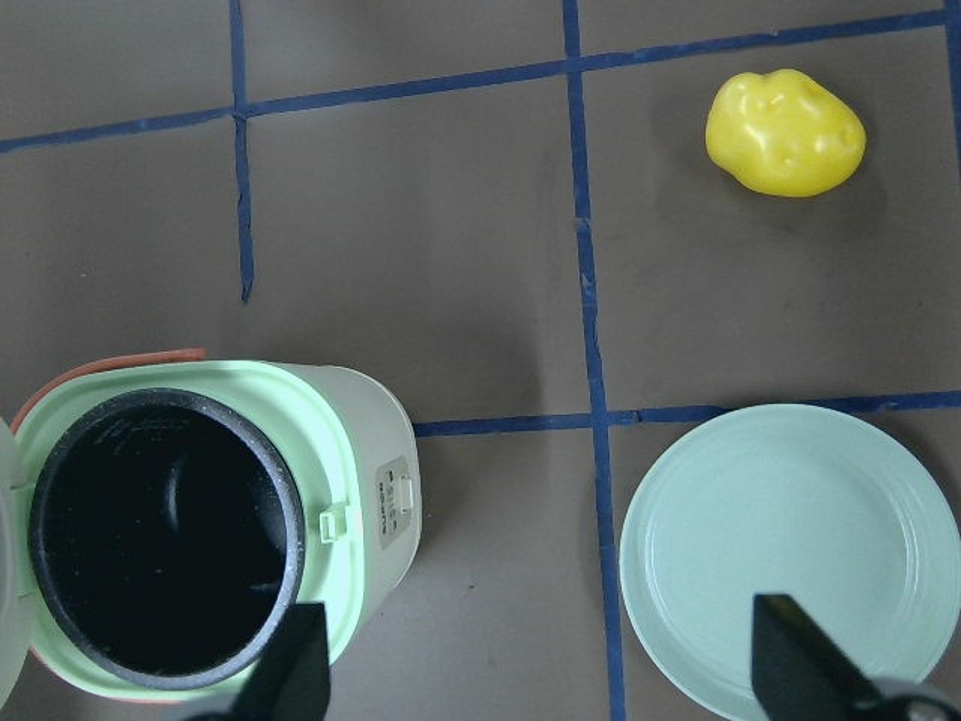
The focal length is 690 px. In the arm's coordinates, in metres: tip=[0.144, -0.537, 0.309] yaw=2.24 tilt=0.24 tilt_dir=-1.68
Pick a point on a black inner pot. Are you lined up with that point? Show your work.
Black inner pot: at (168, 517)
Where the gripper would land: (583, 479)
Error right in the picture ~ -0.249 m
Error up in the picture ~ -0.016 m
Picture right, in the arm's axes = (cos(yaw), sin(yaw)) = (cos(2.24), sin(2.24)) = (-0.620, 0.784)
Picture up, in the arm's axes = (-sin(yaw), cos(yaw)) = (-0.784, -0.620)
Move = error right * picture right + error up * picture up = -0.249 * (-0.620, 0.784) + (-0.016) * (-0.784, -0.620) = (0.167, -0.185) m
New position = tip + move = (0.144, -0.537) + (0.167, -0.185) = (0.311, -0.722) m
Length of the move = sqrt(0.167**2 + (-0.185)**2) = 0.249 m
Lined up (within 0.02 m)? 0.249 >= 0.02, so no
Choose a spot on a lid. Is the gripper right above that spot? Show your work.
Lid: at (15, 609)
Where the gripper would land: (583, 479)
Error right in the picture ~ -0.263 m
Error up in the picture ~ -0.043 m
Picture right, in the arm's axes = (cos(yaw), sin(yaw)) = (cos(2.24), sin(2.24)) = (-0.620, 0.784)
Picture up, in the arm's axes = (-sin(yaw), cos(yaw)) = (-0.784, -0.620)
Move = error right * picture right + error up * picture up = -0.263 * (-0.620, 0.784) + (-0.043) * (-0.784, -0.620) = (0.197, -0.180) m
New position = tip + move = (0.144, -0.537) + (0.197, -0.180) = (0.341, -0.717) m
Length of the move = sqrt(0.197**2 + (-0.180)**2) = 0.267 m
Lined up (within 0.02 m)? 0.267 >= 0.02, so no
